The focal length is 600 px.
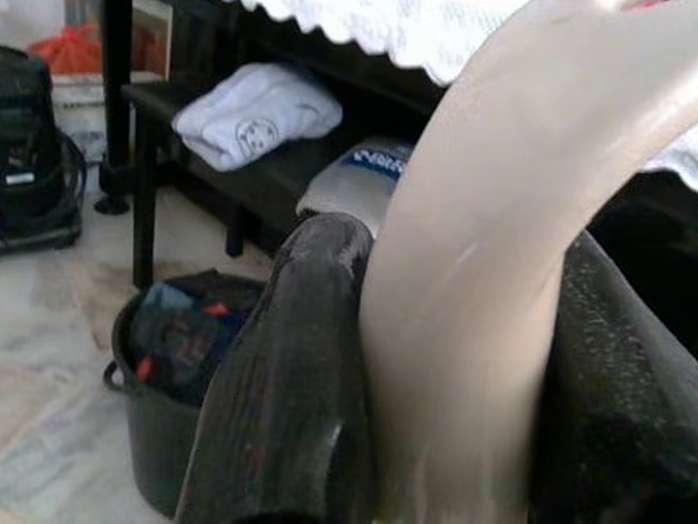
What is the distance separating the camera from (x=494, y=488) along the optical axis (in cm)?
6.6

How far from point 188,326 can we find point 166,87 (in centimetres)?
47.2

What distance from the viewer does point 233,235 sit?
1.367 meters

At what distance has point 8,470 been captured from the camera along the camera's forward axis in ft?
2.814

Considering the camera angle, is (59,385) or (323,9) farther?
(59,385)

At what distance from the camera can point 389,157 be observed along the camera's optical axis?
0.809 meters

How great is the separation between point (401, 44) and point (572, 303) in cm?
70.3

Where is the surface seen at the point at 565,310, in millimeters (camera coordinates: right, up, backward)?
(24, -5, -67)

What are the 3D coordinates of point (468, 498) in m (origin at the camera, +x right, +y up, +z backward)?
(0.013, -0.026, -0.067)

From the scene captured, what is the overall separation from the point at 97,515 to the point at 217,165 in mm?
522

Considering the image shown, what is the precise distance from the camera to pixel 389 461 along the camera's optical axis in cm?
6.7

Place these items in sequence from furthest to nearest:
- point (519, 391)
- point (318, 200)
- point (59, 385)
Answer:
point (59, 385) → point (318, 200) → point (519, 391)

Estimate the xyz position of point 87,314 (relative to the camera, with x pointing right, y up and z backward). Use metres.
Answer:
(-0.507, -0.101, -1.135)

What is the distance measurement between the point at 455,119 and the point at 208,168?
91.7cm

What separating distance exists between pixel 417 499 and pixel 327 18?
787 millimetres

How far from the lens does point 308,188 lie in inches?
30.37

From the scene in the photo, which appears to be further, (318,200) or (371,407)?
(318,200)

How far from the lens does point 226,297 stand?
32.76 inches

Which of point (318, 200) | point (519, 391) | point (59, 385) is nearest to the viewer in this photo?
point (519, 391)

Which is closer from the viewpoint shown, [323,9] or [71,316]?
[323,9]

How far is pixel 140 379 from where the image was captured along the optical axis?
72.7 cm

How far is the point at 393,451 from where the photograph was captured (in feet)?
0.218

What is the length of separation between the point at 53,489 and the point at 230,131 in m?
0.571
